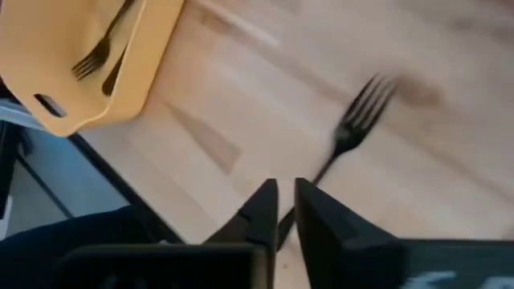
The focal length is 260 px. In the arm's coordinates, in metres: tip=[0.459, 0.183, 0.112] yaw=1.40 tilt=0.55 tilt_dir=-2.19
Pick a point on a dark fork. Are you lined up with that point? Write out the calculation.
Dark fork: pixel (353, 136)
Going straight down, the gripper lands at: (344, 151)
Gap right in the image ~ 0.007 m
Gap up in the image ~ 0.012 m
Image right, in the arm's axes = (cos(yaw), sin(yaw)) = (cos(1.40), sin(1.40)) = (0.170, 0.985)
Image up, in the arm's axes = (-sin(yaw), cos(yaw)) = (-0.985, 0.170)
Move = gap right * image right + gap up * image up = 0.007 * (0.170, 0.985) + 0.012 * (-0.985, 0.170) = (-0.011, 0.009) m
Goal = tip + move = (0.459, 0.183) + (-0.011, 0.009) = (0.448, 0.192) m
Distance to move = sqrt((-0.011)**2 + 0.009**2) = 0.014 m
Lined up (within 0.02 m)? 0.014 < 0.02, so yes
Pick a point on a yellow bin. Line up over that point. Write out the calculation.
Yellow bin: pixel (48, 44)
Going straight down, the gripper lands at: (344, 151)
Gap right in the image ~ -0.313 m
Gap up in the image ~ 0.106 m
Image right, in the arm's axes = (cos(yaw), sin(yaw)) = (cos(1.40), sin(1.40)) = (0.170, 0.985)
Image up, in the arm's axes = (-sin(yaw), cos(yaw)) = (-0.985, 0.170)
Move = gap right * image right + gap up * image up = -0.313 * (0.170, 0.985) + 0.106 * (-0.985, 0.170) = (-0.158, -0.290) m
Goal = tip + move = (0.459, 0.183) + (-0.158, -0.290) = (0.301, -0.107) m
Distance to move = sqrt((-0.158)**2 + (-0.290)**2) = 0.330 m
Already lined up (within 0.02 m)? 0.330 >= 0.02, so no
